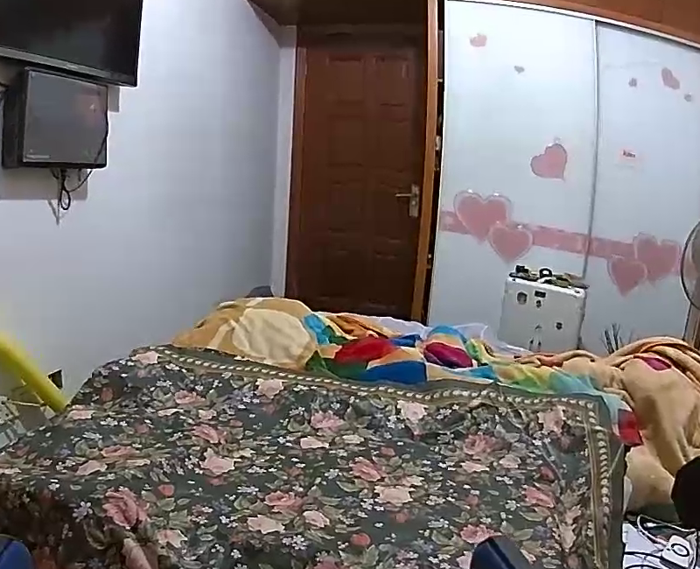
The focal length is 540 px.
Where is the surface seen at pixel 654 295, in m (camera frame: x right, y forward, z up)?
(1.560, 2.430, 0.021)

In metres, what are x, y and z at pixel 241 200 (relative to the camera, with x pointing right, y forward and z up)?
(-0.583, 2.929, 0.478)

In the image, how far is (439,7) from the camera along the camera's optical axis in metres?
2.475

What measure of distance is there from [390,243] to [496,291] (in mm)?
912

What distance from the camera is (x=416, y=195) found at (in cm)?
324.7

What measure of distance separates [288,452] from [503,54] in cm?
234.3

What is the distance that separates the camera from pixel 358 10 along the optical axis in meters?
2.925

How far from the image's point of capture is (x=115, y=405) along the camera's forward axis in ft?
2.944

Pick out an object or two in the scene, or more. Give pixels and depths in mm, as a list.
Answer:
- dark floral blanket (295, 509): 661 mm

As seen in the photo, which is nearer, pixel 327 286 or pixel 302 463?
pixel 302 463

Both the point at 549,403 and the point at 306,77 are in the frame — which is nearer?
the point at 549,403

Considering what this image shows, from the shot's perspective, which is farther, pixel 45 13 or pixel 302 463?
pixel 45 13

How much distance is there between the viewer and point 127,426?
79.3 centimetres

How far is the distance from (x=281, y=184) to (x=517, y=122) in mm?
1587

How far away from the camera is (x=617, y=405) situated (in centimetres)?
98.7

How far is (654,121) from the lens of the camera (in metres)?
2.342

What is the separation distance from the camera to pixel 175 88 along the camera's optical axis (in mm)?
2135

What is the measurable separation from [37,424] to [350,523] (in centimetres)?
124.4
